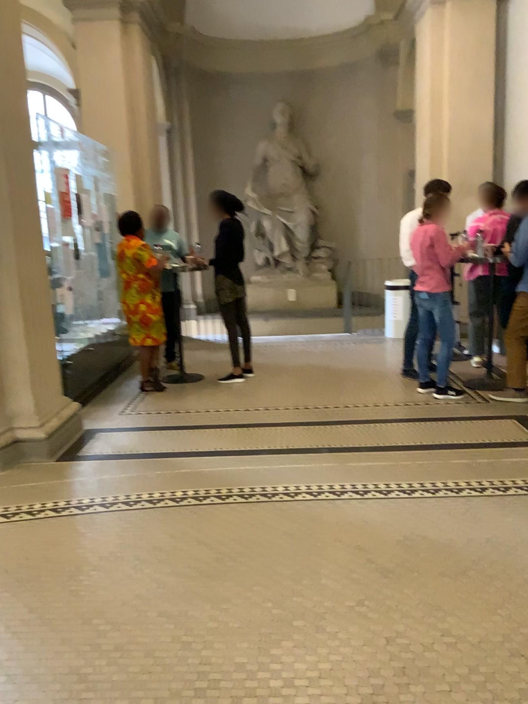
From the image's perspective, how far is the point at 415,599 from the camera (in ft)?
7.95

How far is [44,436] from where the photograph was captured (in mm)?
4221

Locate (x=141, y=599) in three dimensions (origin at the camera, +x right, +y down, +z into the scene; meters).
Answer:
(-0.48, 0.97, 2.50)

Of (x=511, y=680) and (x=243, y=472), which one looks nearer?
(x=511, y=680)

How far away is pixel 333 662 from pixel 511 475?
1.86m

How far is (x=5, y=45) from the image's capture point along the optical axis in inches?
152

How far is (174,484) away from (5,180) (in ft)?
6.97

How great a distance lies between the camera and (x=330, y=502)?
3332 mm

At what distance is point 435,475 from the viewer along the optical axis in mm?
3598

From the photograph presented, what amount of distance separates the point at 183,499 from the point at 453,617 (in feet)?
5.31

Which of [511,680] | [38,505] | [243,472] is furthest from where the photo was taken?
[243,472]

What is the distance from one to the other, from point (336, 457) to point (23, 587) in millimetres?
1992

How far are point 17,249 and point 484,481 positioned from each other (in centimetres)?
313

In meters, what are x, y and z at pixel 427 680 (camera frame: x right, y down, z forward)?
(0.51, 1.03, 1.99)

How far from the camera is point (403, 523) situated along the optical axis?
3.05 metres

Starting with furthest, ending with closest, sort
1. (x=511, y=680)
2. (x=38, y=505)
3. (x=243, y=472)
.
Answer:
(x=243, y=472) > (x=38, y=505) > (x=511, y=680)

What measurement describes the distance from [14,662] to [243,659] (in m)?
0.78

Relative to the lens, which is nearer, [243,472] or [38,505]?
[38,505]

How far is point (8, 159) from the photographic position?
3961 mm

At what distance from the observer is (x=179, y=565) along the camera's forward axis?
9.00 feet

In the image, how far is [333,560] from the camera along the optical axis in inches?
108

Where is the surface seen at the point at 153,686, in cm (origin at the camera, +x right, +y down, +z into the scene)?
(-35, 106, 202)
